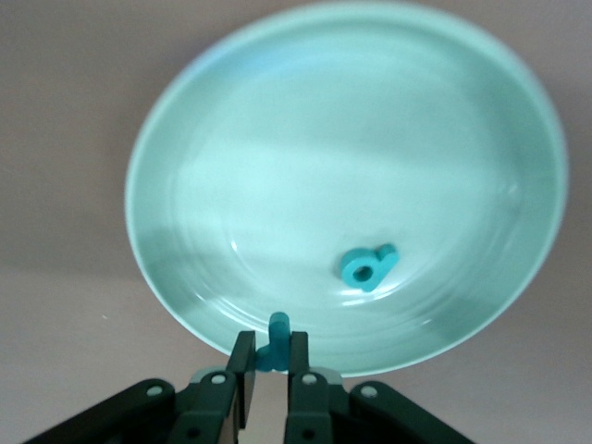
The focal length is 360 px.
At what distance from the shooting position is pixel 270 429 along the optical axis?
30.0cm

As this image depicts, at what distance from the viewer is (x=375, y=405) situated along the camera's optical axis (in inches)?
4.06

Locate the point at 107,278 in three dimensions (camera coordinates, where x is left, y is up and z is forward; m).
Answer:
(0.115, -0.033, 0.214)

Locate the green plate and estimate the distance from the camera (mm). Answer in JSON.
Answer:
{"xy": [369, 138], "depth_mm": 161}

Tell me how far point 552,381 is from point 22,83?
14.61 inches

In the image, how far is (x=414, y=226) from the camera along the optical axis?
186 millimetres

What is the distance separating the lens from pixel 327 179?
0.172 meters

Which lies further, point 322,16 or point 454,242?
point 454,242

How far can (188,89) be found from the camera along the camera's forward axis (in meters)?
0.133

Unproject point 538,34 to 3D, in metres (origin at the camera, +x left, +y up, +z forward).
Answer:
(-0.097, 0.077, 0.144)

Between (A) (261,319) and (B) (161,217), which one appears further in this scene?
(A) (261,319)

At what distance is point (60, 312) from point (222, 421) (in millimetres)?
194

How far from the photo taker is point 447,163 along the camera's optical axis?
16.7 cm

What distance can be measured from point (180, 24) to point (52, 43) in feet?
0.181

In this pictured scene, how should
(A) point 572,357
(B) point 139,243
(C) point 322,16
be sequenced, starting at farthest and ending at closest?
(A) point 572,357, (B) point 139,243, (C) point 322,16

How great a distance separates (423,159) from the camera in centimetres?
16.7

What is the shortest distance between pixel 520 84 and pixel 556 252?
0.376 feet

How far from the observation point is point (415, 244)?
19.2 centimetres
